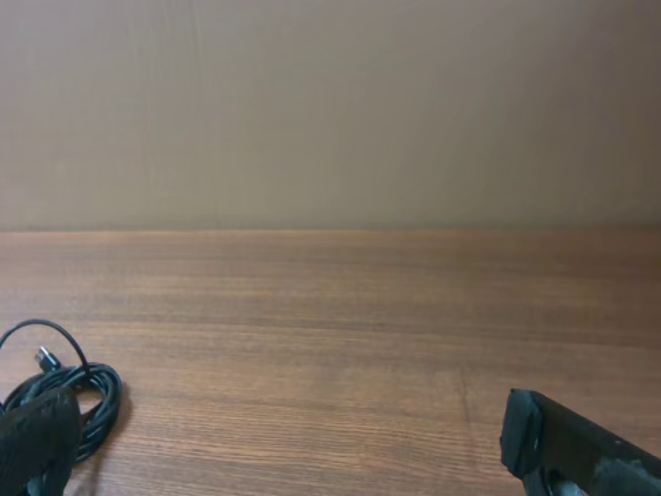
Laterally, the small plug lies away from the gripper tips by 9 in left.
The forward offset of the small plug from the gripper's fingertips along the gripper's axis is 10 in.
